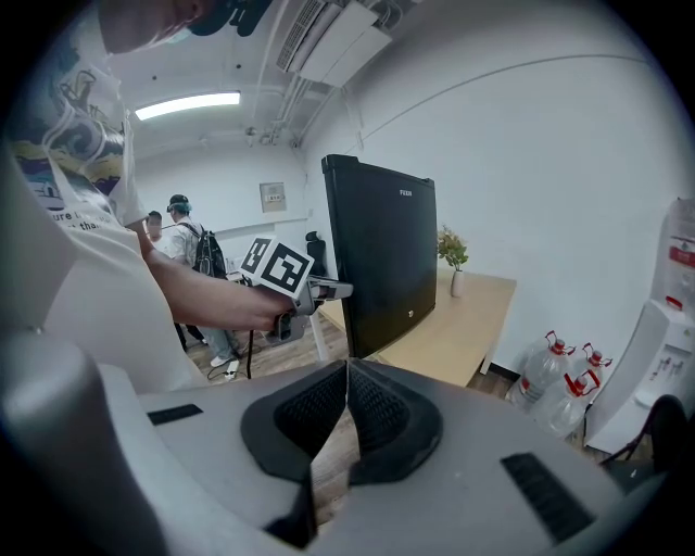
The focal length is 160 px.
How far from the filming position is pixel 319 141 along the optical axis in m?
2.172

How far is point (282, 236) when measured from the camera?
297.1 cm

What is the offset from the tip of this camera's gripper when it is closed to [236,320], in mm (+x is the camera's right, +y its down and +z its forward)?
(-157, 5, 102)

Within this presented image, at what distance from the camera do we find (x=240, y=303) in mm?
208

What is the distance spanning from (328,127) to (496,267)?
2708mm

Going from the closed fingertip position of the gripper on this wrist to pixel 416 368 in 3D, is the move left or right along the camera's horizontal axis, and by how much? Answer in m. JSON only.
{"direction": "right", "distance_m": 0.177}

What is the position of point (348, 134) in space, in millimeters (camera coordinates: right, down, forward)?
(-15, -1827, 1653)

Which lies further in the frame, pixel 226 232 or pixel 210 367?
pixel 226 232

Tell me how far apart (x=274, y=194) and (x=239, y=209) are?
682 millimetres

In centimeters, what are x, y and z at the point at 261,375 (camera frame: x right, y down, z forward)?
(-79.2, 85.0, 126.3)

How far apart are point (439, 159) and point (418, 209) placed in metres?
0.998

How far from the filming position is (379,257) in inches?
14.60

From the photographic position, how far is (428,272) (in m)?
0.528

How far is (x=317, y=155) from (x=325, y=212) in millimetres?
994

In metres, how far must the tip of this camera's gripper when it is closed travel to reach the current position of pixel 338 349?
1.586

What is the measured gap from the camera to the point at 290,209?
115.49 inches

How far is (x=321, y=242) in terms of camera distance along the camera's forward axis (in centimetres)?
292.1

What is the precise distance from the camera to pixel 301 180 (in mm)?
2904

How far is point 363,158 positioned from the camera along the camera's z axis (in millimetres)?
1590

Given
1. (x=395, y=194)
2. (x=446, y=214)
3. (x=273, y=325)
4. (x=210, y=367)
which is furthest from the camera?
(x=210, y=367)

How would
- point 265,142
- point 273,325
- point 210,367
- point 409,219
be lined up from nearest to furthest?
point 273,325, point 409,219, point 210,367, point 265,142

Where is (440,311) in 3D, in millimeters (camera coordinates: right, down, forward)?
(367, 122, 611)

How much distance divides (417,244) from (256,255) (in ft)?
1.369

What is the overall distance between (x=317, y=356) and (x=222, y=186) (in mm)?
3087

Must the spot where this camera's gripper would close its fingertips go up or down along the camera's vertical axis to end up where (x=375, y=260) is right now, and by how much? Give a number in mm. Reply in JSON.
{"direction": "up", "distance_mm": 100}

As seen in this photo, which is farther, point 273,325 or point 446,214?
point 446,214

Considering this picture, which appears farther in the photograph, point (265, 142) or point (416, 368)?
point (265, 142)
